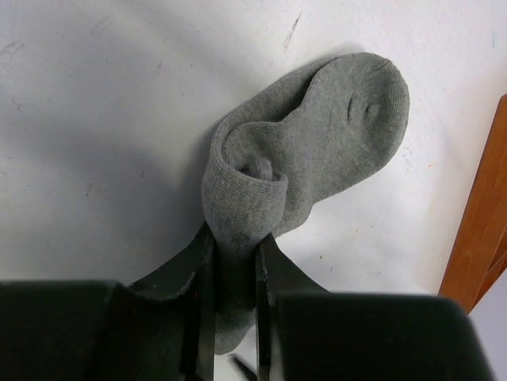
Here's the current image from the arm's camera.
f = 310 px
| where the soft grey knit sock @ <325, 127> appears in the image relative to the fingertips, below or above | Above |
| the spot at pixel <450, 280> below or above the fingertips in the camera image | Below |
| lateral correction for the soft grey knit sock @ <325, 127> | Right |
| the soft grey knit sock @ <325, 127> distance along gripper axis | 0.053 m |
